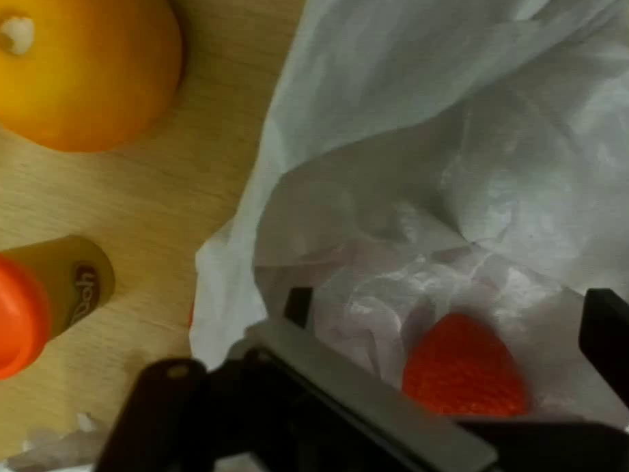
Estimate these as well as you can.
the depth at the surface at (205,309) in centimeters? Leave out the unit.

20.1

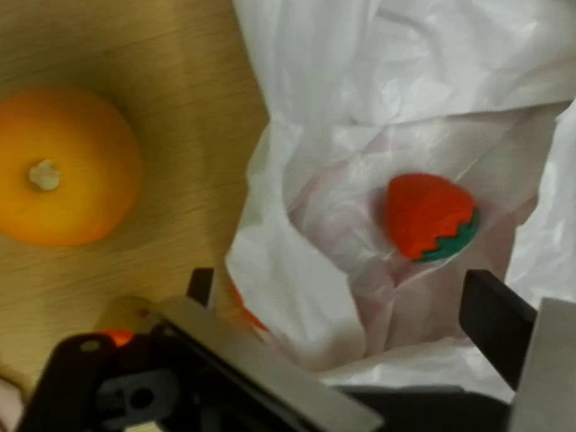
the depth at the surface at (250,346) in centimeters? Leave out the unit.

9.8

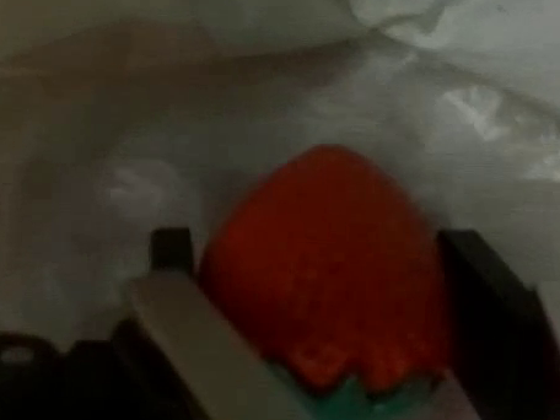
the depth at the surface at (252,159) in centimeters? Leave out the unit.

18.1

